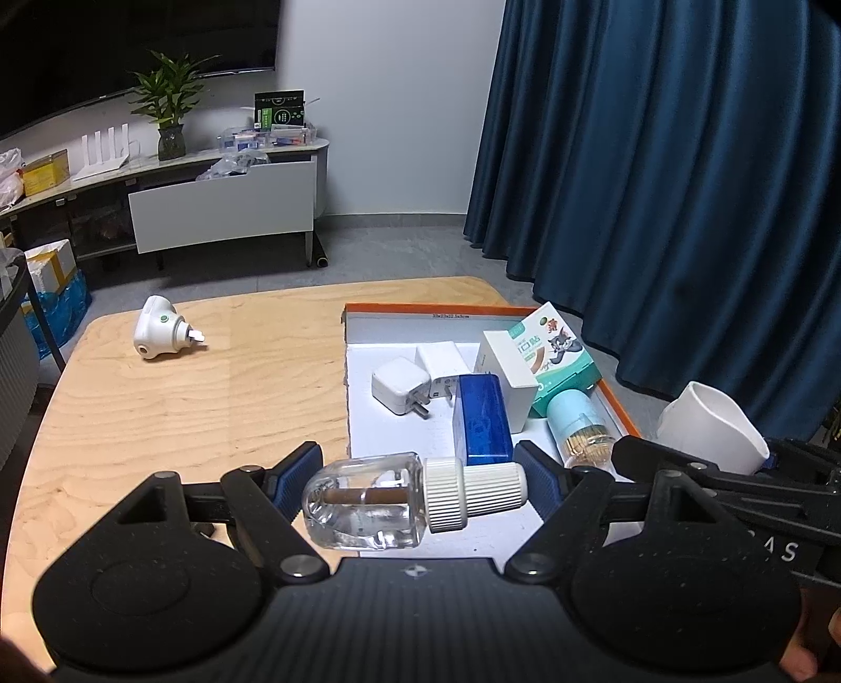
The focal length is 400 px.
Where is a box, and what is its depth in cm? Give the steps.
Position in the image: (500, 359)
Endpoints: (482, 337), (528, 413)
Apparent size = √((528 − 482)² + (413 − 337)²) = 89 px
Physical size ≈ 7.8 cm
Distance from the camera = focal length × physical size ÷ apparent size = 400 × 7.8 ÷ 89 = 35.1 cm
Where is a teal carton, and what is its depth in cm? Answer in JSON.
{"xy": [559, 361], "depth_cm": 33.9}
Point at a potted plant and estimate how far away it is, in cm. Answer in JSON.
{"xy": [167, 93], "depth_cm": 85.7}
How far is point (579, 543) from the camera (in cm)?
6.6
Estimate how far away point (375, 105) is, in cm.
135.5
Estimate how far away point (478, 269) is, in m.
1.51
